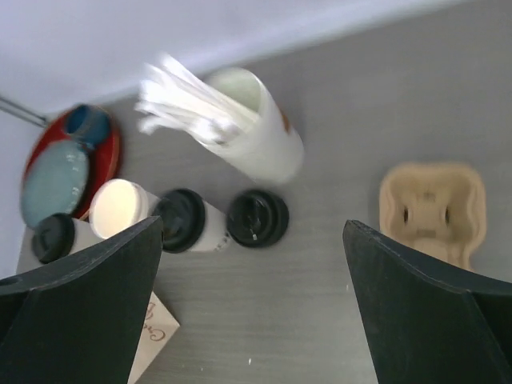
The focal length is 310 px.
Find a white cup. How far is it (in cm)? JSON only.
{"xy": [267, 152], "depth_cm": 40.4}
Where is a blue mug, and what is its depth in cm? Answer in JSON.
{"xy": [88, 123], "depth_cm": 64.3}
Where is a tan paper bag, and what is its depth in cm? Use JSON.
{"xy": [161, 326], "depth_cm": 51.2}
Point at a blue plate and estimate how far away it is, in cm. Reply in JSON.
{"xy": [56, 180], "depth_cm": 71.0}
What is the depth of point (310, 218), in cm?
46.4
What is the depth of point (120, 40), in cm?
59.5
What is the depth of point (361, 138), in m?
0.466
